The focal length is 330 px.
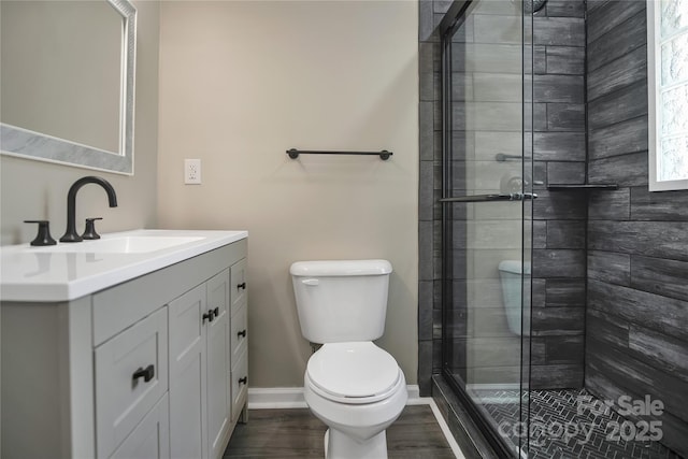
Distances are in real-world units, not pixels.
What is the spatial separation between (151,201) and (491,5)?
182 centimetres

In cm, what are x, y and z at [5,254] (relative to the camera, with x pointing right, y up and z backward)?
(-87, -6, -84)

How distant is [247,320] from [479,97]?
158cm

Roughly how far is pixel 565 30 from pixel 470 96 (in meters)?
0.89

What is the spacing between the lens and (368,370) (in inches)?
50.7

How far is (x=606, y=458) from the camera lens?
4.47ft

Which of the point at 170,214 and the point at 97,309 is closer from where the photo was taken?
the point at 97,309

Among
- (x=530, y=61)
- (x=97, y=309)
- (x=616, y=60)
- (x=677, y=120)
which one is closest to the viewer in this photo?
(x=97, y=309)

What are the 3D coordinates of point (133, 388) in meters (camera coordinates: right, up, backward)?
(-0.44, -0.34, -0.69)

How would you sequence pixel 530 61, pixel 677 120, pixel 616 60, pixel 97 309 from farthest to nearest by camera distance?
pixel 616 60 > pixel 677 120 > pixel 530 61 > pixel 97 309

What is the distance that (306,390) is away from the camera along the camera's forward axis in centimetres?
124

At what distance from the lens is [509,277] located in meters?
1.22

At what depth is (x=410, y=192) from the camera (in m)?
1.80

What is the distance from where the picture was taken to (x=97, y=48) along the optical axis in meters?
1.32

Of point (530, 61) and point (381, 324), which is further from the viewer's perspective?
point (381, 324)

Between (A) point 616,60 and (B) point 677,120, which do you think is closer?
(B) point 677,120

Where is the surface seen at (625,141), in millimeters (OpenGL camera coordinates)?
(1404, 440, -1629)

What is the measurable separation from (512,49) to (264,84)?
1.18m

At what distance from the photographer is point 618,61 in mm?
1654

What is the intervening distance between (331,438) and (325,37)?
1.92 metres

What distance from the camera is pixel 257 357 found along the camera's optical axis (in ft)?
5.85

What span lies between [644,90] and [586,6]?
67cm

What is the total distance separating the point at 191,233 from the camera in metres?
1.42
